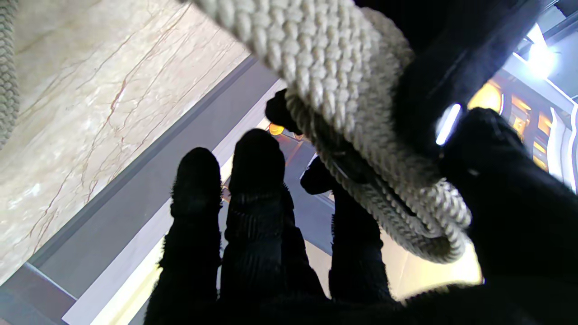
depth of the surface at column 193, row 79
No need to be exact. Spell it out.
Sixteen inches.

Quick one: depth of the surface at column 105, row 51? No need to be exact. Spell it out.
Eight inches.

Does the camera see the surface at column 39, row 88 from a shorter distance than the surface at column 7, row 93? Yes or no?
No.

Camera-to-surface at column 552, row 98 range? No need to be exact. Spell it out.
Thirty-three inches.

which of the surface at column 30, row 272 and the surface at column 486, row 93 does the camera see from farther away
The surface at column 486, row 93.

